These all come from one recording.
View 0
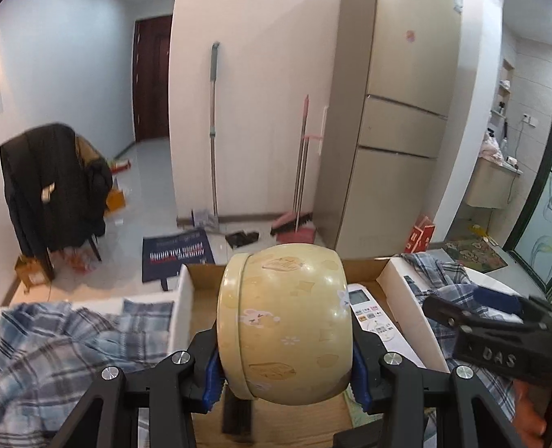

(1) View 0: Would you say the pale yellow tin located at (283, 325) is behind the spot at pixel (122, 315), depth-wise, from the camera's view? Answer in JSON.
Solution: {"result": false}
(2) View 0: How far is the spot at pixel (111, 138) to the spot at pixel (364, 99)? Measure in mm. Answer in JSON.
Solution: {"result_mm": 3161}
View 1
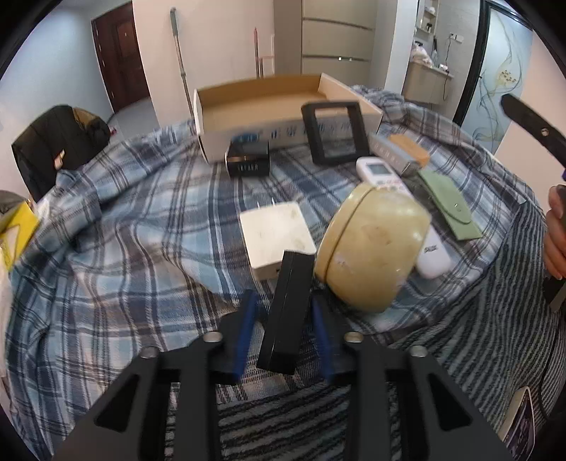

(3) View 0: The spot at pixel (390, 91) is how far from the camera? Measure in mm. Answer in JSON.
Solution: {"result_mm": 926}
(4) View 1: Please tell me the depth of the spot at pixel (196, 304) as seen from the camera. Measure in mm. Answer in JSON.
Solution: {"result_mm": 138}
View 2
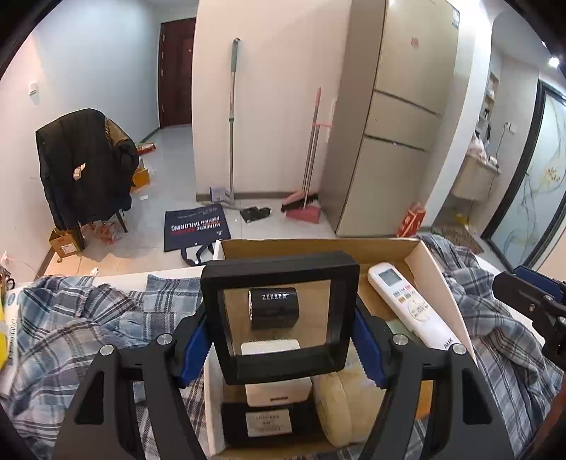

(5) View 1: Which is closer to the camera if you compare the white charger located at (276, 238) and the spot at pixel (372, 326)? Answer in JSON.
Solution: {"result": "spot at pixel (372, 326)"}
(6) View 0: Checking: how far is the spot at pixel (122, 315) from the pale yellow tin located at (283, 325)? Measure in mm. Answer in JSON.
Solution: {"result_mm": 240}
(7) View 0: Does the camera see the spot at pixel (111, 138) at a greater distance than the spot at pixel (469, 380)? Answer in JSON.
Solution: {"result": true}
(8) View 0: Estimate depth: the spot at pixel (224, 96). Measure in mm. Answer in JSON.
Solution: {"result_mm": 1274}
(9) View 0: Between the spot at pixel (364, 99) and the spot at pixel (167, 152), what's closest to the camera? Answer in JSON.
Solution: {"result": "spot at pixel (364, 99)"}
